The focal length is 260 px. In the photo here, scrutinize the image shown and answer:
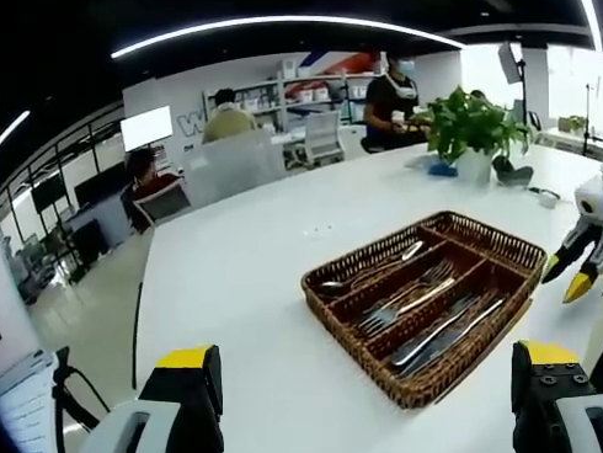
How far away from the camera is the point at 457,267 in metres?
0.382

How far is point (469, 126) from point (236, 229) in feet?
2.563

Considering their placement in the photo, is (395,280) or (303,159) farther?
(303,159)

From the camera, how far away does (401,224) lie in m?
0.586

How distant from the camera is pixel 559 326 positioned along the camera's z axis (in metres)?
0.209

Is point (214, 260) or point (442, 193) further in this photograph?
point (442, 193)

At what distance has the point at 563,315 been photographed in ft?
0.720

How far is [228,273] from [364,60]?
6207 mm

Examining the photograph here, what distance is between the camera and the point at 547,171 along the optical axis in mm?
743

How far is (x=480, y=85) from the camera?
3.895 m

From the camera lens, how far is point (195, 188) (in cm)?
111.0

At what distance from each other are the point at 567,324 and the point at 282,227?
0.675 metres

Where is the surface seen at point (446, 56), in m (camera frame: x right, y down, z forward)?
(3.058, -4.048, 4.363)

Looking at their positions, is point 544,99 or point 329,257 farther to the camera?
point 544,99

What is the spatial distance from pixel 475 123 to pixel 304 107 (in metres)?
4.754

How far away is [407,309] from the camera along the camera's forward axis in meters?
0.336

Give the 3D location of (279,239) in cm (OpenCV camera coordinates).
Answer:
(-5.3, 3.1, 64.0)
